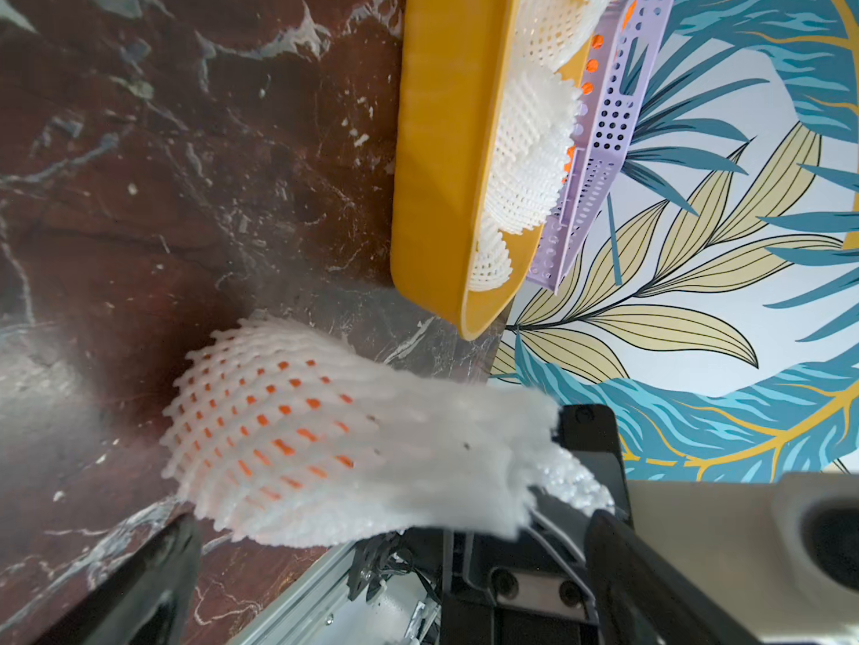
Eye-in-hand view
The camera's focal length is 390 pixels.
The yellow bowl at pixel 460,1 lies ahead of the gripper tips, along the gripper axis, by 15.2 cm.
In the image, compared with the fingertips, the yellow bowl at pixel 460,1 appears higher.
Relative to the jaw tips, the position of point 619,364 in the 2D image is higher.
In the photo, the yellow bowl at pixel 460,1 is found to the right of the gripper.
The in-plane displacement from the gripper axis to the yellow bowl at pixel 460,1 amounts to 3.1 cm right and 12.4 cm up.
